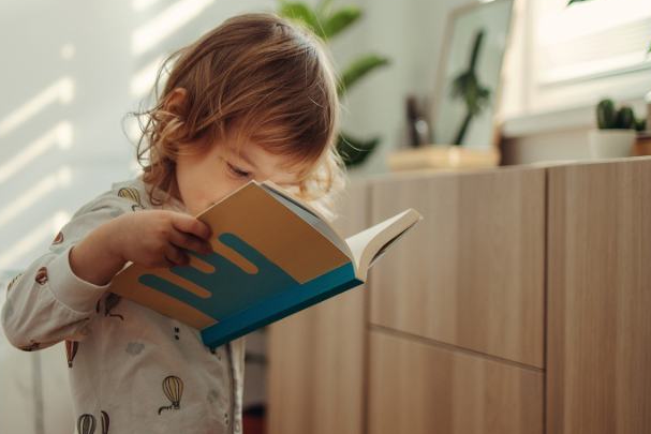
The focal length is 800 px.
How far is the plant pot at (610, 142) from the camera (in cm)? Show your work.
Opposite edges: (589, 144), (635, 144)
True size ≈ 8.7 cm
Apparent size = 635 - 589 = 46 px
Depth = focal length · true size / apparent size = 800 · 8.7 / 46 = 151.3 cm
